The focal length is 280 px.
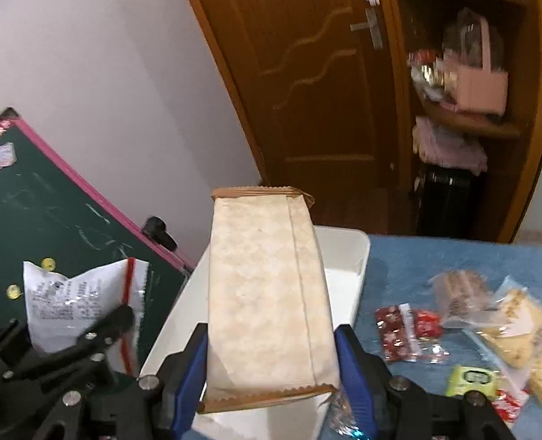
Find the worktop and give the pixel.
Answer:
[474,259]

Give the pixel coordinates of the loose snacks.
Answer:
(514,345)

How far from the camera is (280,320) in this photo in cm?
10.6

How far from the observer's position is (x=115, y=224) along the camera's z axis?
0.581m

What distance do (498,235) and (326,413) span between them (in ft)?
2.860

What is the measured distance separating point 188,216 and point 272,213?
42.14 inches

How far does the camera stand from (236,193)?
0.549ft

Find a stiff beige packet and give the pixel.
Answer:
(268, 303)

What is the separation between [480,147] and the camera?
2.724 feet

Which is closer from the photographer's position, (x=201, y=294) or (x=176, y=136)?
(x=201, y=294)

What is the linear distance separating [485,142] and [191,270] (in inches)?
45.24

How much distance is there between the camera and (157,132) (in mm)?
970

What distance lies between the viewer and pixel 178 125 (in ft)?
3.510

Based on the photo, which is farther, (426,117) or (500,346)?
(426,117)

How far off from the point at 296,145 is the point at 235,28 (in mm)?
754

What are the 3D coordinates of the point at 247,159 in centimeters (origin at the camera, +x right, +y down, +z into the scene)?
(-13.6, -36.1, 160.3)

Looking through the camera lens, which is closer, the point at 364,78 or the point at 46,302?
the point at 46,302

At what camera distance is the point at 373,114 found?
48.96 inches

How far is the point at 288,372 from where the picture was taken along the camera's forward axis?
0.091 meters

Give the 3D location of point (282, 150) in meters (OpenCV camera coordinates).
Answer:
(0.069, -0.412, 1.598)
